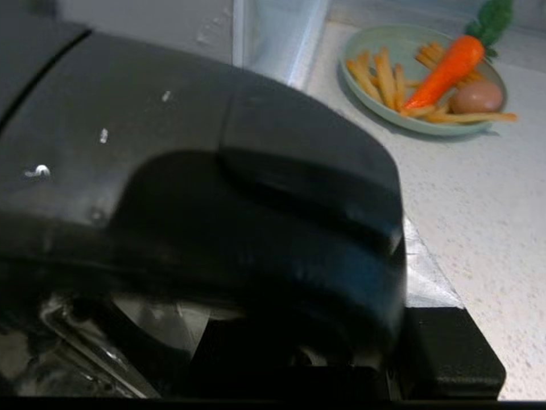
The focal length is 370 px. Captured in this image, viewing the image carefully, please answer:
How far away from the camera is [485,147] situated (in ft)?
1.30

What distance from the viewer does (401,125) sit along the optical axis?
38.8cm

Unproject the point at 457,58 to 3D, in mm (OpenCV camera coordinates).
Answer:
(218, -172, 424)

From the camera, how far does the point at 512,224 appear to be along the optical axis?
0.33 m

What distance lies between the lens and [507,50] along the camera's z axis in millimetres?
496

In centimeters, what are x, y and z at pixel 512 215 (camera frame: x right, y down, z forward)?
(23.0, 1.0, 34.0)

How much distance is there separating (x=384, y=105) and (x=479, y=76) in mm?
141

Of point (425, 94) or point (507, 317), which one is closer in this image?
point (507, 317)

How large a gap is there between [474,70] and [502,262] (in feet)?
0.86

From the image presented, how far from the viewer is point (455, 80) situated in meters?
0.42

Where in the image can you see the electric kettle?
(166, 187)

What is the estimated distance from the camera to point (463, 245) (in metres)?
0.31

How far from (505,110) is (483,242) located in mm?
219

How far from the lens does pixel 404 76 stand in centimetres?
44.6

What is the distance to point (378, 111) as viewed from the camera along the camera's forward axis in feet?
1.28

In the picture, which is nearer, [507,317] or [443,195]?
[507,317]

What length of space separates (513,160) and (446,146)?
76 millimetres

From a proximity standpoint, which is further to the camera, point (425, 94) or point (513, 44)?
point (513, 44)
